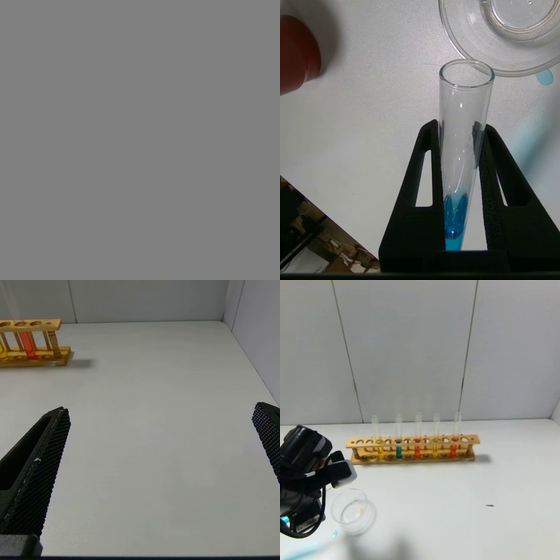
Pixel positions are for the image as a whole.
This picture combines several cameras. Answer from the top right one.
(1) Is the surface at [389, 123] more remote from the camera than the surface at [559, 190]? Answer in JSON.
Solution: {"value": true}
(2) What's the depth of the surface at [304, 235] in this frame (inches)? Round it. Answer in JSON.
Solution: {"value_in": 91}
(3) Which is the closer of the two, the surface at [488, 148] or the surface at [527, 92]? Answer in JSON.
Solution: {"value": "surface at [488, 148]"}
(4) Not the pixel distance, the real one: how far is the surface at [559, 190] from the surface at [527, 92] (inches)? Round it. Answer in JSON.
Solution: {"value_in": 4}
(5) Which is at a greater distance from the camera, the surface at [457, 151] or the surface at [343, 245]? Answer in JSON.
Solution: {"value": "surface at [343, 245]"}
